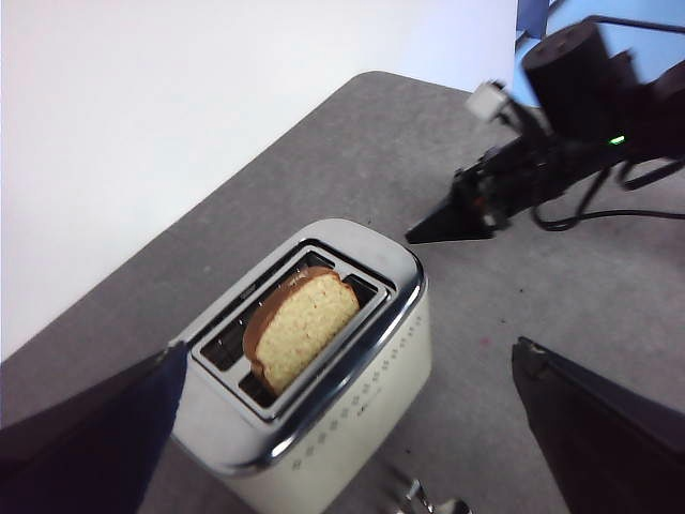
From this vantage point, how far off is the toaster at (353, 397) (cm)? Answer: 39.8 cm.
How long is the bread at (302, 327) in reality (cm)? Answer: 10.4 cm.
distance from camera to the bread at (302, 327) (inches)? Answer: 15.6 in.
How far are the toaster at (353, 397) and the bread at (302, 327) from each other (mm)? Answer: 72 mm.
